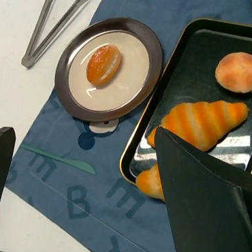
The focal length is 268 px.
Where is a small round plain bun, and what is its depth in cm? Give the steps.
Position in the image: (240, 71)
Edges: (231, 90), (249, 54)
Apparent span = sqrt((249 - 231)^2 + (90 - 54)^2) = 40 px
Actual span: about 6.2 cm
Depth = focal length * actual span / apparent span = 268 * 6.2 / 40 = 41.5 cm
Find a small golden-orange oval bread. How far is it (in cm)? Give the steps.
Position in the image: (103, 64)
Edges: (91, 83), (116, 46)
Apparent span = sqrt((116 - 91)^2 + (83 - 46)^2) = 45 px
Actual span: about 8.6 cm
Depth = focal length * actual span / apparent span = 268 * 8.6 / 45 = 51.2 cm
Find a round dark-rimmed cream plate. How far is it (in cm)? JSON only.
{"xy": [133, 82], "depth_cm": 49.8}
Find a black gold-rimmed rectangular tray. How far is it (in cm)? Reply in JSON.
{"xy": [194, 69], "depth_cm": 46.7}
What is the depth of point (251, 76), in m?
0.39
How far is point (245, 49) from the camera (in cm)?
44.3
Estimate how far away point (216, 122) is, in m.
0.39
